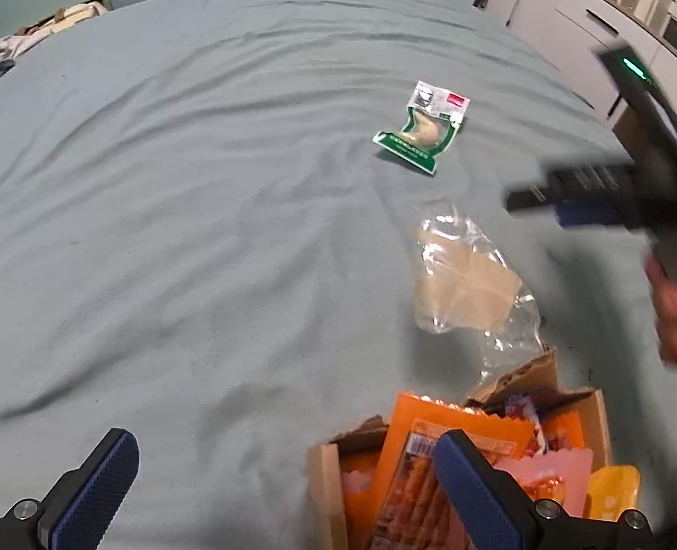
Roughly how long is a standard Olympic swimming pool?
About 50 metres
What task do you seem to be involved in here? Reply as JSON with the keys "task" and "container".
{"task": "handling packaged items on and around a box", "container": "open cardboard box"}
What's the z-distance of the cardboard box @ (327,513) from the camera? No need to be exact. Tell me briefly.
In camera coordinates, the cardboard box @ (327,513) has a depth of 11 centimeters.
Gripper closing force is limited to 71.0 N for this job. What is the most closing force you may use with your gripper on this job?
You may use at most 71.0 N of closing force.
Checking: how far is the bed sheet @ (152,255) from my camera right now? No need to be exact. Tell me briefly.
The camera sees the bed sheet @ (152,255) at a depth of 23 centimeters.
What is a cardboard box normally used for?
Storing or carrying things
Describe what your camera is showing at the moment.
An open cardboard box of colourful packets sits on a wrinkled grey-green cloth, with a clear-wrapped tan item and a small green and white packet lying beyond it, and a blurred dark gripper-like device at the right.
